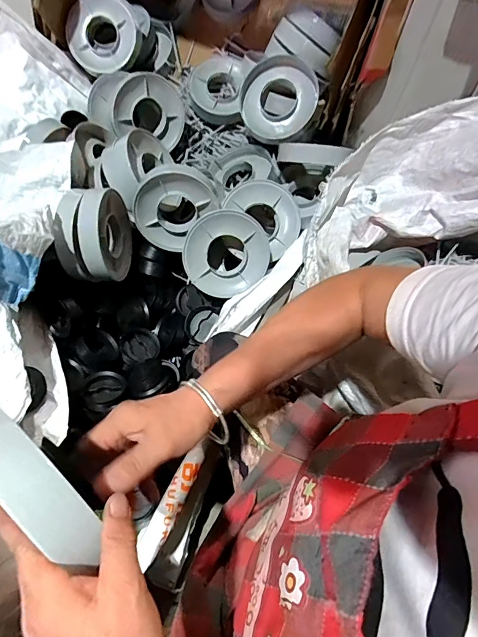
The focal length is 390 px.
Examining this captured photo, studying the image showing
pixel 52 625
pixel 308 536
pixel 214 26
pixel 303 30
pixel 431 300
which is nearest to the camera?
pixel 52 625

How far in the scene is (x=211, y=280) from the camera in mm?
738

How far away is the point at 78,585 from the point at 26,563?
3.2 cm

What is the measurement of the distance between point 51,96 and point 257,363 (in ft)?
3.318

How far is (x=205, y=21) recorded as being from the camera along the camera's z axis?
1.139 m

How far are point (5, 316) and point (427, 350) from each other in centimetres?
59.0

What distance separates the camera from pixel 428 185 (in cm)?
72.4

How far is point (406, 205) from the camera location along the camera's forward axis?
0.697 meters

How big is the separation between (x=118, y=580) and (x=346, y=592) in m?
0.123

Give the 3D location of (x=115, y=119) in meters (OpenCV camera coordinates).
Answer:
(-0.276, -0.437, 0.886)

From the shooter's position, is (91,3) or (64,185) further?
(91,3)

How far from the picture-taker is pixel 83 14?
0.958 meters

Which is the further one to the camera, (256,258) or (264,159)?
(264,159)

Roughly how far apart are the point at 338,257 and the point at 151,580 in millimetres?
654

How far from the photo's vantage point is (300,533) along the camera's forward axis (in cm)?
26.2

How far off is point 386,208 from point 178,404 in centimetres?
56.7

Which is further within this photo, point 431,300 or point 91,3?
point 91,3

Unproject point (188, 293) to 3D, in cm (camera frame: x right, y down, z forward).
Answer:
(-10.3, -4.6, 78.3)

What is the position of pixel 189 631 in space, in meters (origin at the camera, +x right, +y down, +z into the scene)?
(-0.049, 0.310, 0.353)

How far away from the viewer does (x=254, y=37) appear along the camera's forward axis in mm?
1110

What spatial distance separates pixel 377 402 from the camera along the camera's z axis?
621mm

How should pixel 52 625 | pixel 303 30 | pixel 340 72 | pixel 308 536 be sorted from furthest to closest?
pixel 303 30, pixel 340 72, pixel 308 536, pixel 52 625

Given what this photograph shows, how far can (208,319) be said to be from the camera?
77.1cm
